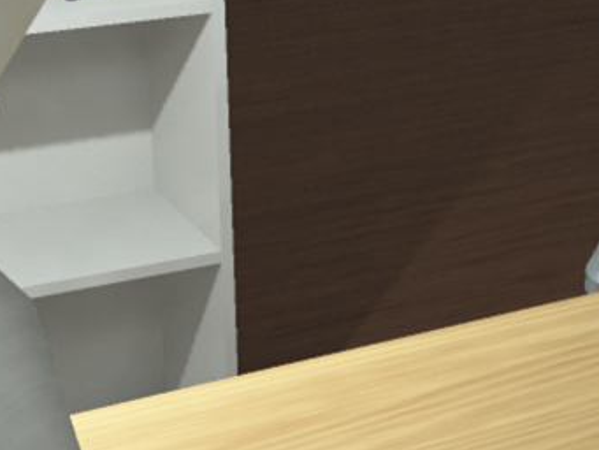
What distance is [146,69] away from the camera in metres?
2.102

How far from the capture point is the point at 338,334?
97.38 inches

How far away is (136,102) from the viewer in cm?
211.2

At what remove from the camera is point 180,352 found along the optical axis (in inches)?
85.86

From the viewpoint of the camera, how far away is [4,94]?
203.9 centimetres

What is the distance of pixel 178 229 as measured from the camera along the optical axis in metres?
2.031
